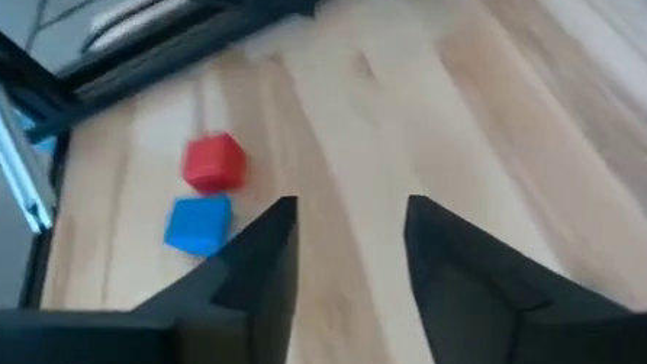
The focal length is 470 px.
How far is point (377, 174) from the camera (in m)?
0.275
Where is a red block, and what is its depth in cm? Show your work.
Location: (213, 157)
Opposite edges: (183, 163), (244, 163)
Size in the image = 244 − 183 = 61 px
Physical size ≈ 4.0 cm
Distance from the camera = focal length × physical size ÷ size in the image = 470 × 4.0 ÷ 61 = 30.8 cm
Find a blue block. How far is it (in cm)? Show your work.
Location: (202, 215)
Opposite edges: (191, 252), (205, 197)
Size in the image = √((205 − 191)² + (252 − 197)²) = 57 px
Physical size ≈ 3.4 cm
Distance from the camera = focal length × physical size ÷ size in the image = 470 × 3.4 ÷ 57 = 28.0 cm
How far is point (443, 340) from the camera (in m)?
0.084
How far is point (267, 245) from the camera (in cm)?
7.9
